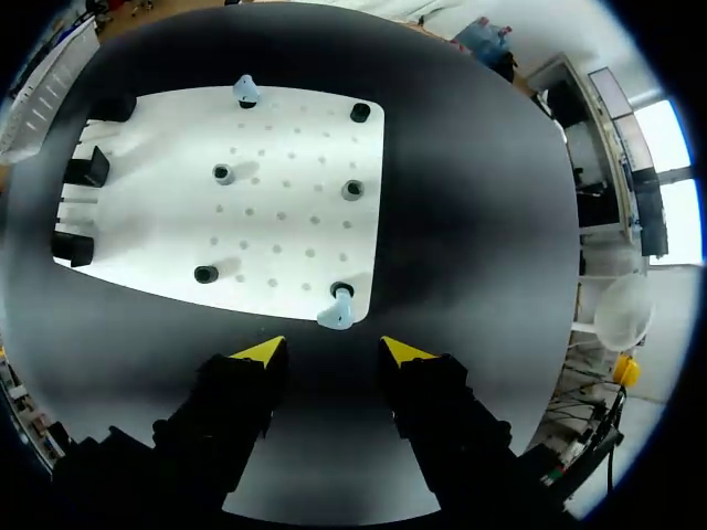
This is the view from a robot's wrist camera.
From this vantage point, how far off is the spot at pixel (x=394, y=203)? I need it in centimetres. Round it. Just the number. 16
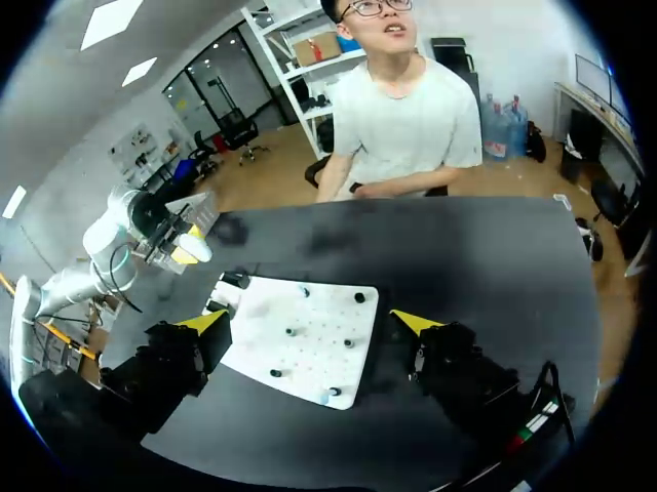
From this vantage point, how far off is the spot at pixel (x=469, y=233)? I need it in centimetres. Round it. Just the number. 27
